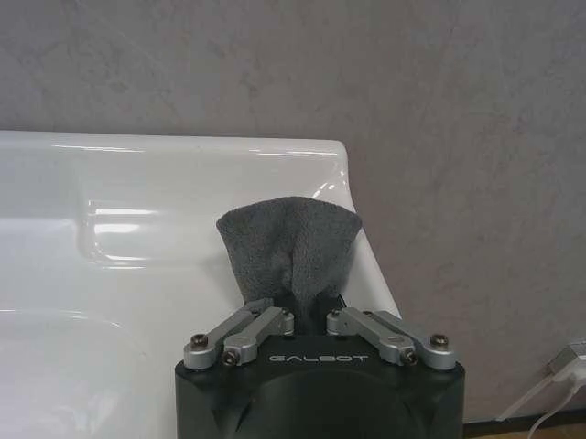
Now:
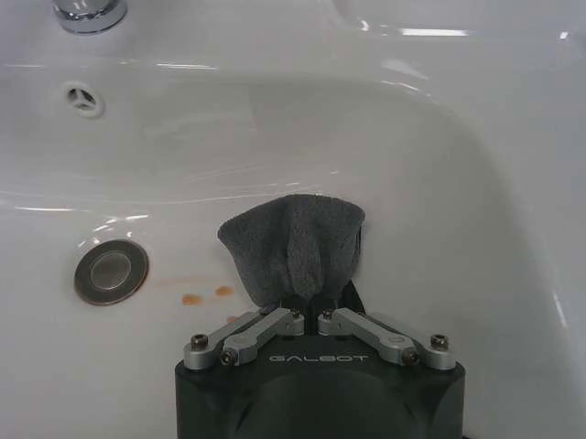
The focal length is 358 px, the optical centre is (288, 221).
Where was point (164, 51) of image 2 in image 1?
out of view
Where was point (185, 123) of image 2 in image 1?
out of view
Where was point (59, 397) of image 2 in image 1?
out of view
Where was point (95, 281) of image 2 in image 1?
out of view
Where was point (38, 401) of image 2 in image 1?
out of view
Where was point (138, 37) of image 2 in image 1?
out of view
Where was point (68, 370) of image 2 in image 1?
out of view
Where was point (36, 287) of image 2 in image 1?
out of view
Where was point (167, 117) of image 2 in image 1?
out of view
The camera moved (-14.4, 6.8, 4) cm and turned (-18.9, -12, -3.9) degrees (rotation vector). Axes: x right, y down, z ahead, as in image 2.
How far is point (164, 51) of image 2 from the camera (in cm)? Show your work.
Match in image 1: out of view, so can't triangulate
Depth by eye ~ 24.5 cm
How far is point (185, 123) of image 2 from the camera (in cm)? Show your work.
Match in image 1: out of view, so can't triangulate
Depth by eye ~ 26.7 cm
